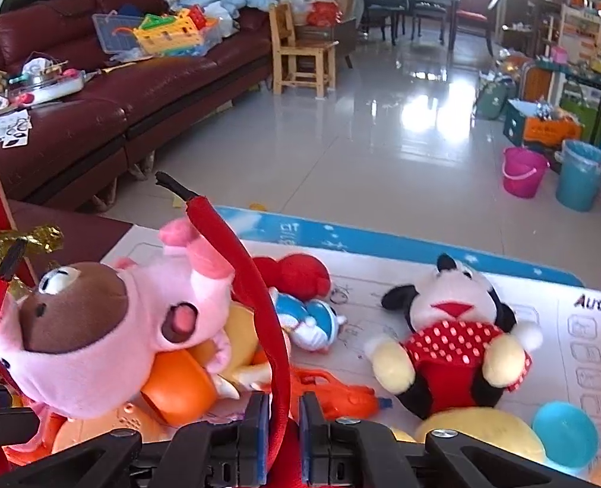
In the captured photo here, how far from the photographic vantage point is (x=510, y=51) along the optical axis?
8.576ft

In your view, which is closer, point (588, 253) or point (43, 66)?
point (588, 253)

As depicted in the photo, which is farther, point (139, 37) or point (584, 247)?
point (139, 37)

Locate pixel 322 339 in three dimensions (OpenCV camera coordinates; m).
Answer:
(0.021, 0.090, 0.416)

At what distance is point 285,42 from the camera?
2.614m

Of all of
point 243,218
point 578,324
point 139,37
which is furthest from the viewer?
point 139,37

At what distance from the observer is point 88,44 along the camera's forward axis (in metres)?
1.882

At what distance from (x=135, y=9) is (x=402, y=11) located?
2.996 m

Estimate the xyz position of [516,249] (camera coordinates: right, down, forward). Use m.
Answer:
(0.744, 0.003, 1.410)

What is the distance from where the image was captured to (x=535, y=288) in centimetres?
48.5

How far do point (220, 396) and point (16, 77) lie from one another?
182.6 cm

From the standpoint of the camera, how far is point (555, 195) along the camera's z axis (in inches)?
67.18

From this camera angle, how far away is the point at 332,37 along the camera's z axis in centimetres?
272.7

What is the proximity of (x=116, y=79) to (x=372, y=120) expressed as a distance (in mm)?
1361

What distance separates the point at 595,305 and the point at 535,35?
8.770ft

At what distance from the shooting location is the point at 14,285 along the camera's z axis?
37.1 centimetres

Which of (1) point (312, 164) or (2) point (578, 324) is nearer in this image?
(2) point (578, 324)

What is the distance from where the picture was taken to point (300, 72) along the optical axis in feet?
8.953

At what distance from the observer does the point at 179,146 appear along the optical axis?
2103mm

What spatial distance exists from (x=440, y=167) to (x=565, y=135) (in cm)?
79.1

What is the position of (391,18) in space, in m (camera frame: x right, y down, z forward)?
(0.934, -2.353, 4.115)

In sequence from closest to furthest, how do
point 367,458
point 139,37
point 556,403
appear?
point 367,458 → point 556,403 → point 139,37

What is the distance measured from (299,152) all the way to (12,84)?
4.322ft
